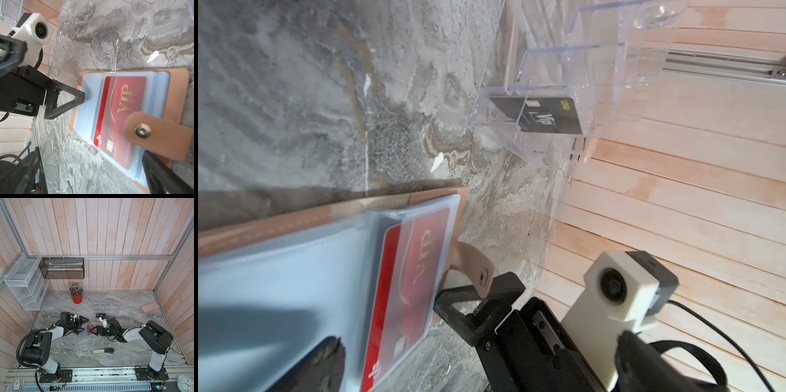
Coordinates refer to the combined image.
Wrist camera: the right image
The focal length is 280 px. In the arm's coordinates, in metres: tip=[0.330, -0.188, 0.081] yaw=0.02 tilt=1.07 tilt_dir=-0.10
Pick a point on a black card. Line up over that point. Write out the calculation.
Black card: at (547, 117)
Where the gripper would land: (358, 275)
Offset right in the image ≈ 0.150 m
Offset up in the image ≈ 0.025 m
Image right, in the arm's axes = (cos(yaw), sin(yaw)) = (cos(0.02), sin(0.02)) = (1.000, 0.020)
Image up, in the arm's axes = (-sin(yaw), cos(yaw)) = (-0.020, 1.000)
Move = offset right × image right + offset up × image up = 0.150 × (1.000, 0.020) + 0.025 × (-0.020, 1.000) = (0.149, 0.028) m
New position = tip + move = (0.330, -0.188) + (0.149, 0.028) = (0.479, -0.160) m
Length of the move = √(0.149² + 0.028²) = 0.152 m
Lined up before moving (within 0.02 m)? 0.152 ≥ 0.02, so no
